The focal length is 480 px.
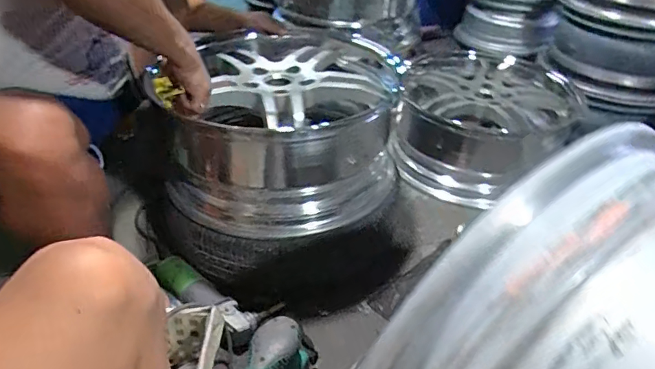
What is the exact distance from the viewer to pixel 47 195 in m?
0.606

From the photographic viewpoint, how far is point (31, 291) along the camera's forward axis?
0.354 metres

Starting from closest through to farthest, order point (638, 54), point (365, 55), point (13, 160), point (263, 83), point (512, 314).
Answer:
point (512, 314), point (13, 160), point (263, 83), point (365, 55), point (638, 54)

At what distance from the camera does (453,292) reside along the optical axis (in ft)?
1.135

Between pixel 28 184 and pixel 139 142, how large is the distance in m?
0.866

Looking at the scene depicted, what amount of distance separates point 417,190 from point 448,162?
10.9cm

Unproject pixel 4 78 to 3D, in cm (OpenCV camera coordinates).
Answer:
(-51.5, -16.9, 77.1)

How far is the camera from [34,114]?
22.11 inches

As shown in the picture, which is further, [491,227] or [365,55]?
[365,55]

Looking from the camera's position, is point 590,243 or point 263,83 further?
point 263,83

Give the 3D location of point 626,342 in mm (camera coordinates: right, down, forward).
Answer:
(186, 98, 300)

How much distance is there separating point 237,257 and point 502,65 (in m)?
1.026

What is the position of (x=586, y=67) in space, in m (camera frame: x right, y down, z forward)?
(0.750, -0.339, 1.403)

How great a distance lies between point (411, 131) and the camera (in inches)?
55.57

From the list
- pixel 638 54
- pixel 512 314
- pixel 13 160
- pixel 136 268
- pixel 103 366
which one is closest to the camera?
pixel 512 314

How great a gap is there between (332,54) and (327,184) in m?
0.381

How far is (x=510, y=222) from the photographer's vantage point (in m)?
0.346

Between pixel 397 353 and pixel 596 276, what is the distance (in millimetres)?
148

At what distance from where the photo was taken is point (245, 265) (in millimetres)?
896

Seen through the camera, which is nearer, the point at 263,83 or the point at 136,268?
the point at 136,268

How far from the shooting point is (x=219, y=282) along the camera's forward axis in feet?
3.023

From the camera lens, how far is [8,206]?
62.4 centimetres

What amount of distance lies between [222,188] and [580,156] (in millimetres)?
632
